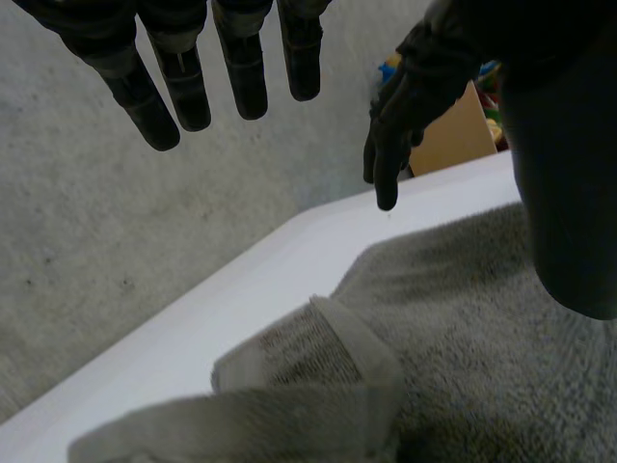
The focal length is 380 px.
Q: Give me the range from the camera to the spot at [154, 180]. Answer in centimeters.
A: 70.8 cm
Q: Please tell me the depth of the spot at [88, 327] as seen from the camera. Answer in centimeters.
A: 59.6 cm
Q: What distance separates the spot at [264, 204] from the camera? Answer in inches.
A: 34.5 in
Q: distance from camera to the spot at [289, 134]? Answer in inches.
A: 38.1 in
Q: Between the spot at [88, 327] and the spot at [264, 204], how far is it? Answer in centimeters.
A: 43.4 cm
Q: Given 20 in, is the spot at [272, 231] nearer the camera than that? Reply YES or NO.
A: NO
